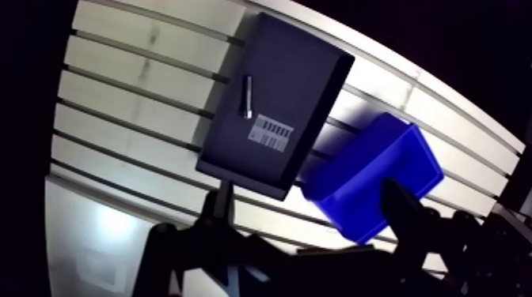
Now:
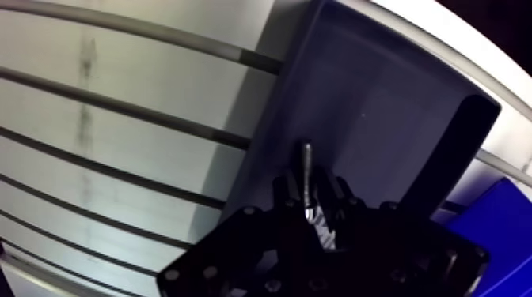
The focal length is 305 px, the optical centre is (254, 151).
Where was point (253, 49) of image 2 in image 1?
[233, 35]
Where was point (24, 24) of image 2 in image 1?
[118, 15]
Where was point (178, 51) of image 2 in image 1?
[199, 35]
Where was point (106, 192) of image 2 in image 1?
[149, 110]
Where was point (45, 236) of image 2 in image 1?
[94, 150]
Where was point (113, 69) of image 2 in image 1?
[167, 42]
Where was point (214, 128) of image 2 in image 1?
[213, 72]
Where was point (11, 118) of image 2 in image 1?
[96, 65]
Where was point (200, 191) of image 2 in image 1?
[203, 107]
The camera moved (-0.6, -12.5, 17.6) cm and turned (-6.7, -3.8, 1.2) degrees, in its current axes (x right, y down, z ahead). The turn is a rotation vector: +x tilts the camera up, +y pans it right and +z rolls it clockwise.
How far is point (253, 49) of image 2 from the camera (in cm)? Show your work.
In image 1: (233, 35)
Lens distortion: too large to triangulate
Depth ≈ 15.4 cm
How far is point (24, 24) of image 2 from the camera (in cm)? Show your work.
In image 1: (118, 15)
Lens distortion: too large to triangulate
Depth ≈ 14.1 cm
